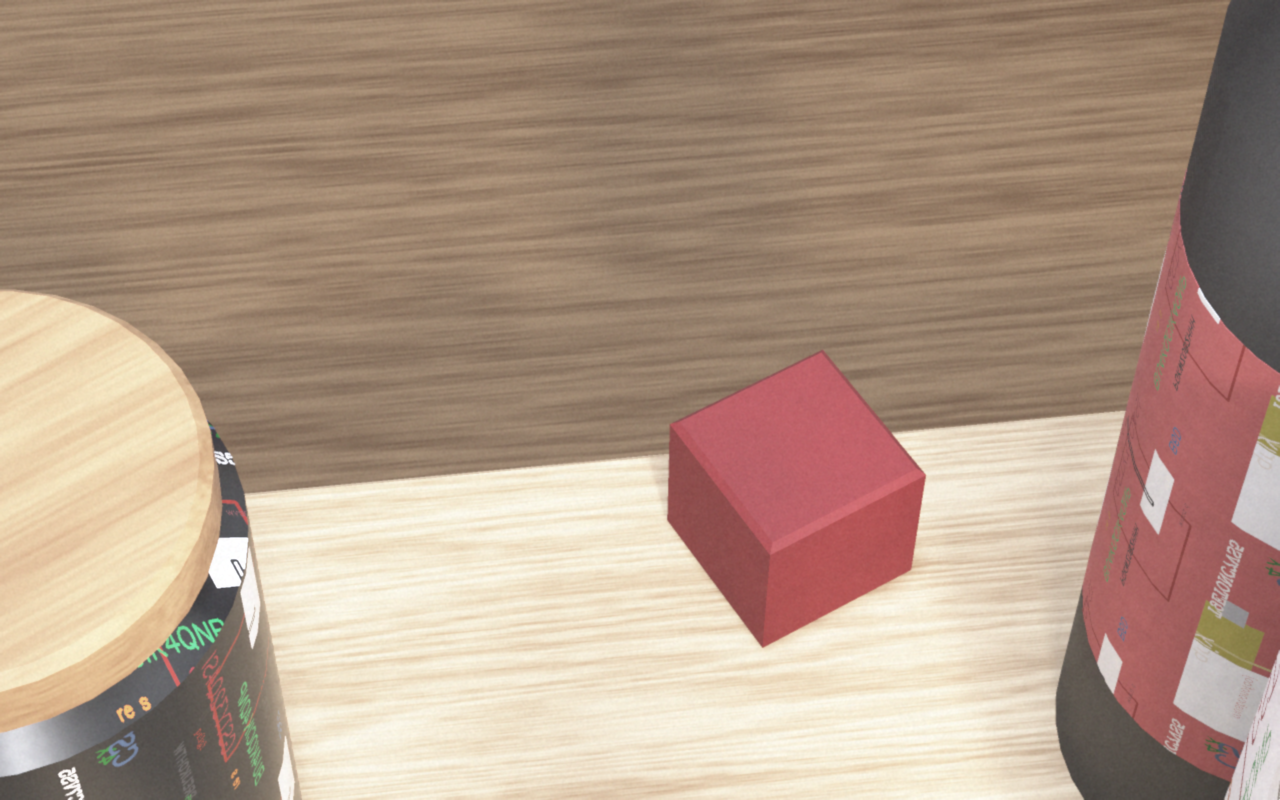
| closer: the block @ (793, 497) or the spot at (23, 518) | the spot at (23, 518) |
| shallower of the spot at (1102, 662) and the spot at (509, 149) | the spot at (1102, 662) |
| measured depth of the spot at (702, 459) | 53.5 cm |
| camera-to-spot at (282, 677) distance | 54.6 cm |
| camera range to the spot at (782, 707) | 54.3 cm |
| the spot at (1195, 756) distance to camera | 48.8 cm |
